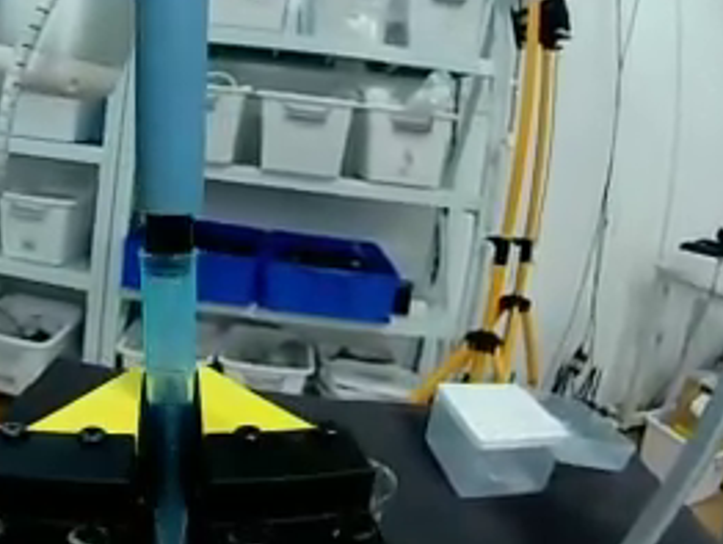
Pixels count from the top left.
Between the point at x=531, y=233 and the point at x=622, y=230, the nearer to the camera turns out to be the point at x=531, y=233.
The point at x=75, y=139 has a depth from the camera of 1.66 m.
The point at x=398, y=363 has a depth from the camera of 2.37 m.
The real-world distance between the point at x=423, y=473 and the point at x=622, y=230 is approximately 2.36 m.
